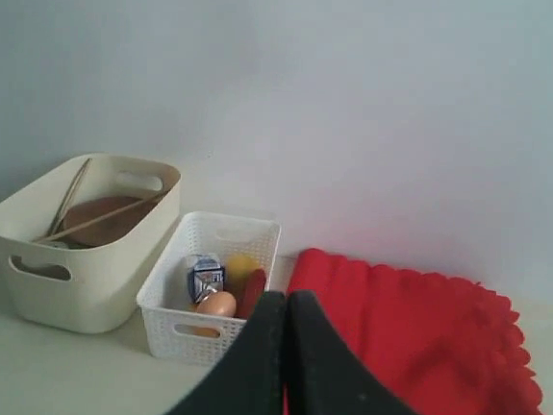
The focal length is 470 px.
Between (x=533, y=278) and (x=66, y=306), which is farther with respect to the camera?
(x=533, y=278)

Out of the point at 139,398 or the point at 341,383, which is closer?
the point at 341,383

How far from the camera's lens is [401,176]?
66.5cm

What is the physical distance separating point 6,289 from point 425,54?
0.639 m

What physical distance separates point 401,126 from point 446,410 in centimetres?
34.7

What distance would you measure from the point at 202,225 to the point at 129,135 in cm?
17.6

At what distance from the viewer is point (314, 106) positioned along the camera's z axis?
636mm

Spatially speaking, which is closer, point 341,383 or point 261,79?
point 341,383

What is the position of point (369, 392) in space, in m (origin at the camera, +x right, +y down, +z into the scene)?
(0.014, 0.029, 0.074)

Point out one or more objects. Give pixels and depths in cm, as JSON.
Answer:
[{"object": "white lattice basket", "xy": [233, 240], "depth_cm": 73.2}, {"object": "folded red cloth", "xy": [401, 329], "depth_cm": 64.2}]

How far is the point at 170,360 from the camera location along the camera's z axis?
585 mm

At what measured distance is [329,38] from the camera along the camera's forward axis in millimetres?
585

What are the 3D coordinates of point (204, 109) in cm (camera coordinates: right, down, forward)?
(-10.3, -13.9, 67.4)

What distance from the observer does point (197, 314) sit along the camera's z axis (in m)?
0.530

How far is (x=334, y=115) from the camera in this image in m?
0.638

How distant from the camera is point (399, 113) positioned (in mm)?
617

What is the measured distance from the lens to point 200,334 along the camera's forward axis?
1.825 feet

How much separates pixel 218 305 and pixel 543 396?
40.4 centimetres
